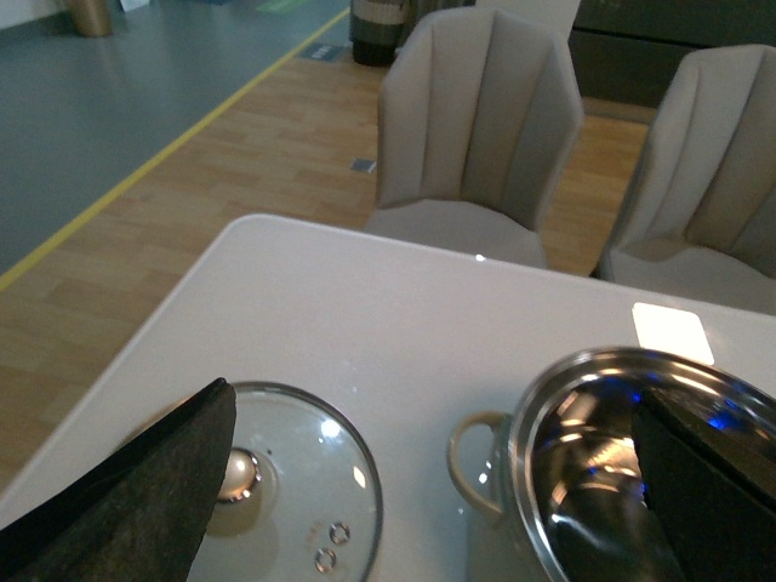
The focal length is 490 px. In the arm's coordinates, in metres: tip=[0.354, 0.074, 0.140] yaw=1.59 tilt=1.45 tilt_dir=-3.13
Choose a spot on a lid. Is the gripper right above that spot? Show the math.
Lid: pixel (308, 524)
Going straight down, the gripper lands: below the picture
Error right in the picture ≈ -0.043 m
Error up in the picture ≈ 0.123 m
Picture right, in the arm's axes = (cos(yaw), sin(yaw)) = (cos(1.59), sin(1.59)) = (-0.019, 1.000)
Picture up, in the arm's axes = (-sin(yaw), cos(yaw)) = (-1.000, -0.019)
Move = error right × picture right + error up × picture up = -0.043 × (-0.019, 1.000) + 0.123 × (-1.000, -0.019) = (-0.122, -0.045) m
Target = tip + move = (0.354, 0.074) + (-0.122, -0.045) = (0.232, 0.029) m
Length of the move = √((-0.122)² + (-0.045)²) = 0.130 m
Lined up (within 0.02 m)? 0.130 ≥ 0.02, so no
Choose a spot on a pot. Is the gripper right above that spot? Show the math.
Pot: pixel (561, 514)
Going straight down, the gripper lands: below the picture
Error right in the picture ≈ 0.149 m
Error up in the picture ≈ 0.127 m
Picture right, in the arm's axes = (cos(yaw), sin(yaw)) = (cos(1.59), sin(1.59)) = (-0.019, 1.000)
Picture up, in the arm's axes = (-sin(yaw), cos(yaw)) = (-1.000, -0.019)
Move = error right × picture right + error up × picture up = 0.149 × (-0.019, 1.000) + 0.127 × (-1.000, -0.019) = (-0.130, 0.147) m
Target = tip + move = (0.354, 0.074) + (-0.130, 0.147) = (0.224, 0.221) m
Length of the move = √((-0.130)² + 0.147²) = 0.196 m
Lined up (within 0.02 m)? 0.196 ≥ 0.02, so no
